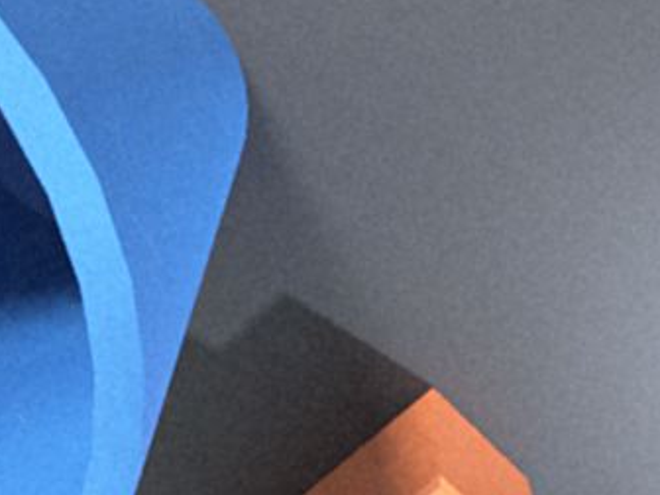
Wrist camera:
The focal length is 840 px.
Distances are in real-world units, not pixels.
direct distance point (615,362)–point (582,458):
21 mm
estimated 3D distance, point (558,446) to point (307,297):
56 mm
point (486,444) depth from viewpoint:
155 mm
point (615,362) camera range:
152 mm
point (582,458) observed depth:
159 mm
